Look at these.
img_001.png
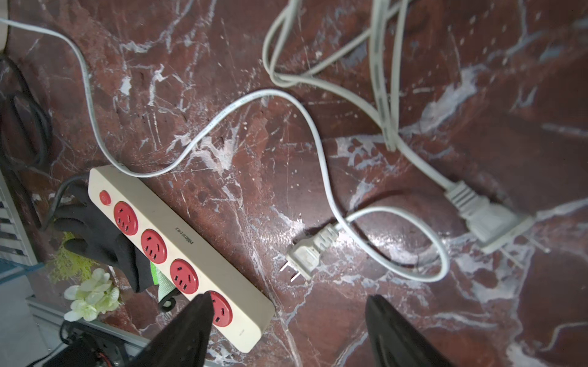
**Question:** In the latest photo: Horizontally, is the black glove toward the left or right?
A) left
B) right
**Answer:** A

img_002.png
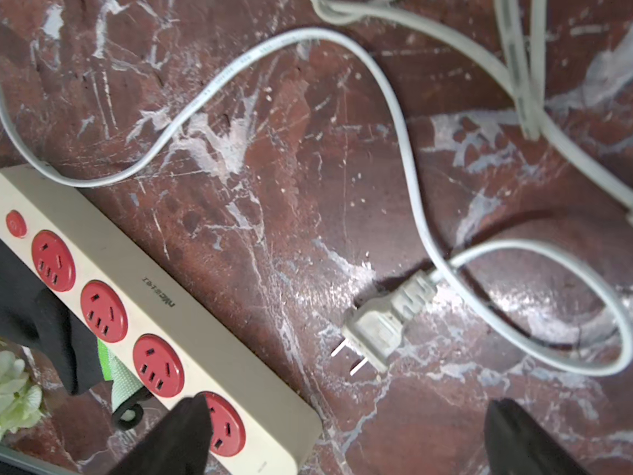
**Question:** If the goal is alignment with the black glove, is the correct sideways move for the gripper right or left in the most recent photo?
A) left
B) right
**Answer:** A

